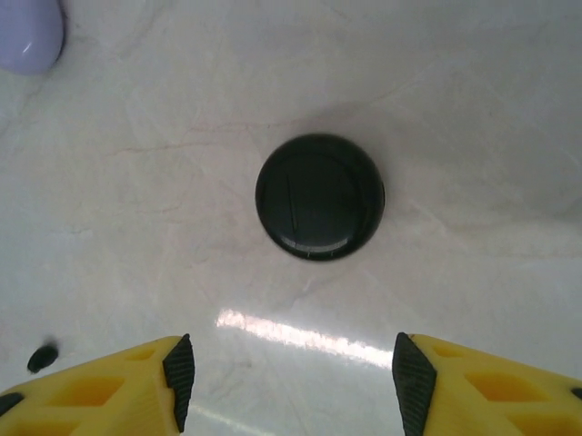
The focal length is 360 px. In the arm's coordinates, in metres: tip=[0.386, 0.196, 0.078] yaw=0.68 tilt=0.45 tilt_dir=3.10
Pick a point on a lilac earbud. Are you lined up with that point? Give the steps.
Lilac earbud: pixel (31, 23)
Going straight down, the gripper lands at: (343, 277)
Gap right in the picture ~ -0.143 m
Gap up in the picture ~ 0.116 m
Picture right, in the arm's axes = (cos(yaw), sin(yaw)) = (cos(0.68), sin(0.68)) = (0.778, 0.629)
Picture up, in the arm's axes = (-sin(yaw), cos(yaw)) = (-0.629, 0.778)
Move = gap right * picture right + gap up * picture up = -0.143 * (0.778, 0.629) + 0.116 * (-0.629, 0.778) = (-0.184, 0.000) m
Goal = tip + move = (0.386, 0.196) + (-0.184, 0.000) = (0.202, 0.196) m
Distance to move = sqrt((-0.184)**2 + 0.000**2) = 0.184 m
Lined up (within 0.02 m)? 0.184 >= 0.02, so no
